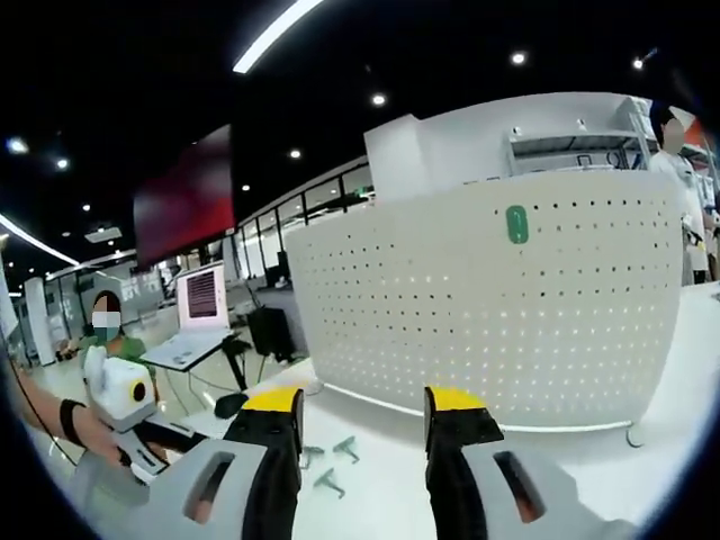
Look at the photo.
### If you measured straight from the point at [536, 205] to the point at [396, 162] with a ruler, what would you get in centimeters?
265.4 cm

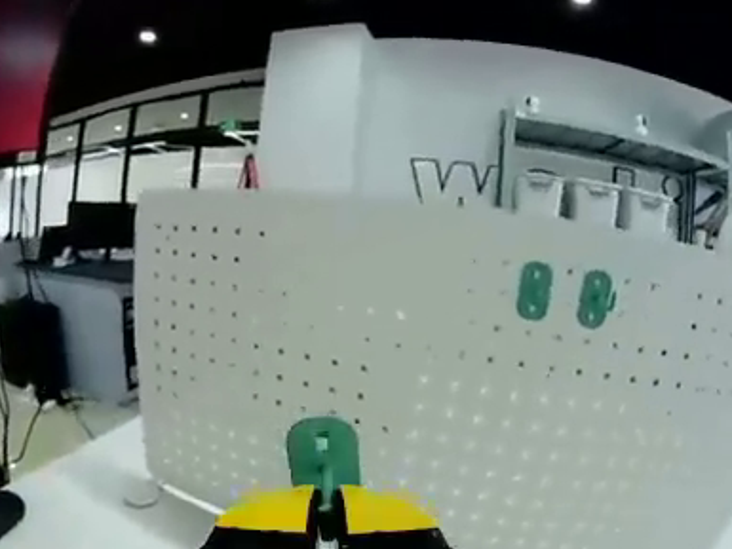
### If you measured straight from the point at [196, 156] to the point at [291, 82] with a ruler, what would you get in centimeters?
159.8 cm

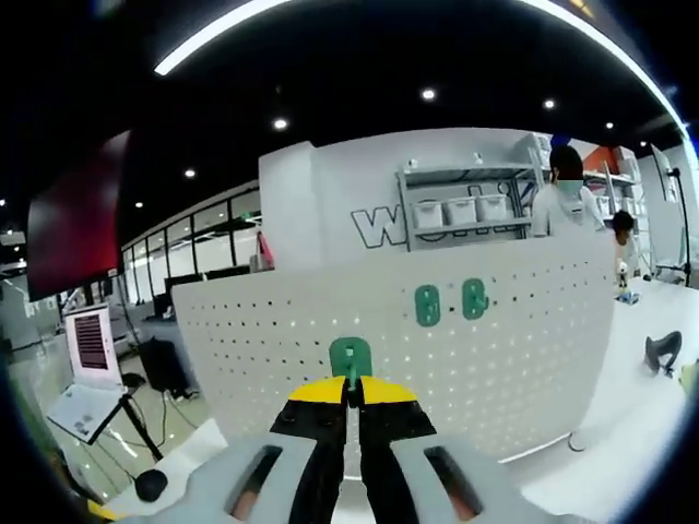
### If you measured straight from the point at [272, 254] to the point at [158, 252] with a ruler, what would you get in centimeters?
383.3 cm

